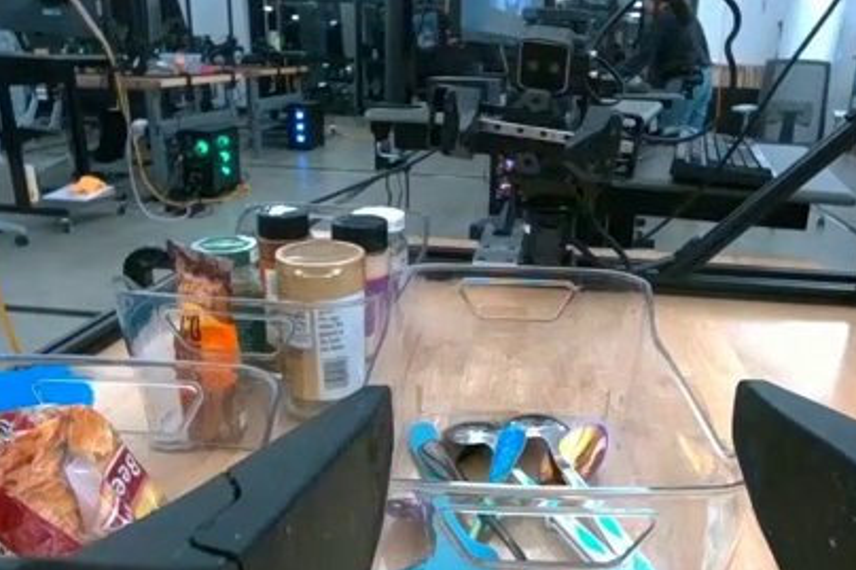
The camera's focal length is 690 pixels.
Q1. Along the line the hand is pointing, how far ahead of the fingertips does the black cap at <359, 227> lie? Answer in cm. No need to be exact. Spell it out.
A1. forty-one centimetres

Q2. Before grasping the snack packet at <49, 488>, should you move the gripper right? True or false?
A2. false

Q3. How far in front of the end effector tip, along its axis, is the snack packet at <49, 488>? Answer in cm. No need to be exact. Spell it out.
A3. nine centimetres

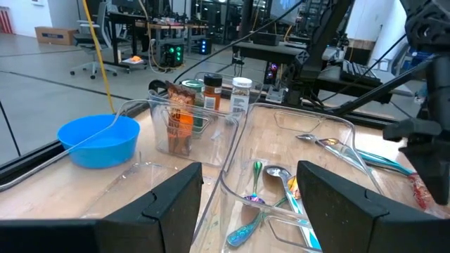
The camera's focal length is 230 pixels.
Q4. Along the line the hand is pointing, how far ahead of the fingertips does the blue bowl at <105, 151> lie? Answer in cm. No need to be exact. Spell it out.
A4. twenty-one centimetres

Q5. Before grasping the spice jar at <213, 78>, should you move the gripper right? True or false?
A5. false

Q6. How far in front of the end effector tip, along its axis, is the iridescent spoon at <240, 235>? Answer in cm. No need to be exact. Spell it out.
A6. eleven centimetres

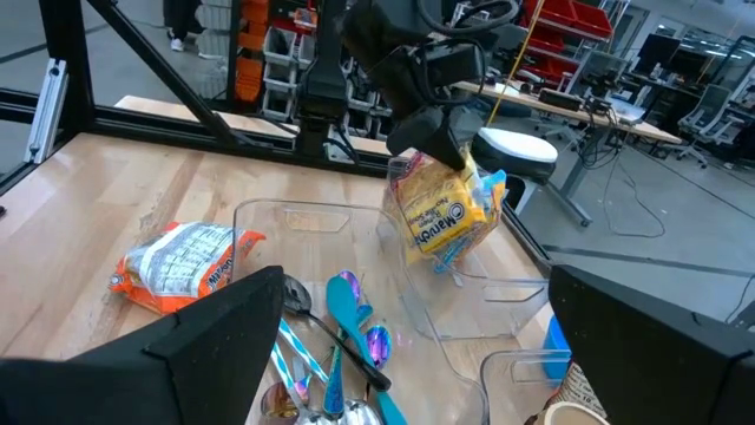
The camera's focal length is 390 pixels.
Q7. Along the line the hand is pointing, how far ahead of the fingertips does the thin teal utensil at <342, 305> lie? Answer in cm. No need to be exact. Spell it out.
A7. twenty-five centimetres

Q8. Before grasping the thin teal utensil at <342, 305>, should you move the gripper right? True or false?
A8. false

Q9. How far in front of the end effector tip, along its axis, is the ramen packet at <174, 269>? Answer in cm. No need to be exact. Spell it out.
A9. twenty-two centimetres

